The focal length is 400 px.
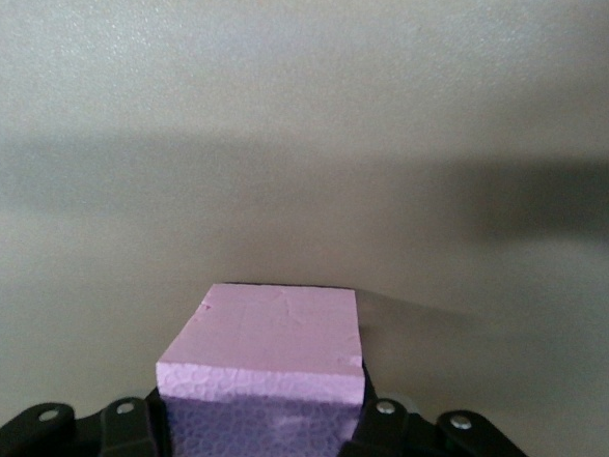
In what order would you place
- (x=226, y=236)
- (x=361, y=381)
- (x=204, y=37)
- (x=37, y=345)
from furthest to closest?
(x=37, y=345) → (x=226, y=236) → (x=204, y=37) → (x=361, y=381)

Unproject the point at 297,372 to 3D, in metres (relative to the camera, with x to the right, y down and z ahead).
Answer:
(-0.002, 0.039, 0.110)

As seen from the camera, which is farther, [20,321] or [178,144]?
[20,321]

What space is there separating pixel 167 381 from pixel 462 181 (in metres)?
0.124

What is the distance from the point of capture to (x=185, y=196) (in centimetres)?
16.4

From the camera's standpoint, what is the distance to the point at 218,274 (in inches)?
6.78

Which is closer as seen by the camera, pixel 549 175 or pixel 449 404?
pixel 549 175

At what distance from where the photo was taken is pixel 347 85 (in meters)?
0.148

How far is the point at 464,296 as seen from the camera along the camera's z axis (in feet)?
0.549

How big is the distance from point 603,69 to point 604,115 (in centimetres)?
1.6

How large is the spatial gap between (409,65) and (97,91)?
11.9cm

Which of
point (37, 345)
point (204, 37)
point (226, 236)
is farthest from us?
point (37, 345)

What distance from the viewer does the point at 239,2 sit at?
142 millimetres

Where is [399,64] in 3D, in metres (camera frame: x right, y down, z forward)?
(0.034, -0.059, 0.144)

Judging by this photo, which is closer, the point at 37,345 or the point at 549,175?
the point at 549,175

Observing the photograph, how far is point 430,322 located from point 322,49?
11.8cm

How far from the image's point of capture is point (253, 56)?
0.147m

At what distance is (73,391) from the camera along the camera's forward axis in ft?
0.641

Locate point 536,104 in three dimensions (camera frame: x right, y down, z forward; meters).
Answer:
(0.084, -0.045, 0.145)

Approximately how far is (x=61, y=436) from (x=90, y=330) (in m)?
0.093

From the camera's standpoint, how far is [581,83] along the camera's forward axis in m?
0.142

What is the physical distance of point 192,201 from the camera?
0.164 m

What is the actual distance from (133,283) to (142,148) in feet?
0.197
